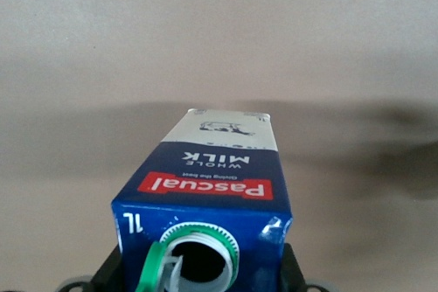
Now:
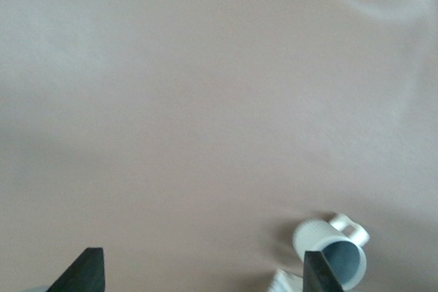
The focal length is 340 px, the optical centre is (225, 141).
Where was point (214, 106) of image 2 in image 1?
[315, 19]
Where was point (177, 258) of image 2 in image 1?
[314, 217]
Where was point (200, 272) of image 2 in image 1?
[344, 225]
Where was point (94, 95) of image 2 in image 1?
[158, 57]
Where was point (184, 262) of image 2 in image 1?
[322, 220]
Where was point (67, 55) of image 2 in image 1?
[106, 16]
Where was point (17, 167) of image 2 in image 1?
[103, 169]
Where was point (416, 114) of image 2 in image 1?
out of view
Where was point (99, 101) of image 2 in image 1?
[166, 63]
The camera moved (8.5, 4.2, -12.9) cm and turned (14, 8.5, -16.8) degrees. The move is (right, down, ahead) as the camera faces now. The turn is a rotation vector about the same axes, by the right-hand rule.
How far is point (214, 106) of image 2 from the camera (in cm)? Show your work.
In image 1: (315, 19)
Lens distortion: small
Corrected for the turn = (315, 19) rotated by (-14, -8.5, 16.8) degrees = (277, 129)
Disparity in x = 277 - 214 = 63 px
Pixels from centre = 277 - 225 = 52 px
Depth = (focal length · move right - pixels from centre · move ahead) / disparity = (340 · 8.5 - 52 · (-12.9)) / 63 = (2890 - (-670.8)) / 63 = 3560.8 / 63 = 56.5 cm
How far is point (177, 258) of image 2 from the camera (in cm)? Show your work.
In image 1: (314, 217)
Lens distortion: small
Corrected for the turn = (314, 217) rotated by (-14, -8.5, 16.8) degrees = (228, 325)
Disparity in y = 325 - 258 = 67 px
Pixels from centre = 325 - 141 = 184 px
Depth = (focal length · move down - pixels from centre · move ahead) / disparity = (340 · 4.2 - 184 · (-12.9)) / 67 = (1428 - (-2373.6)) / 67 = 3801.6 / 67 = 56.7 cm
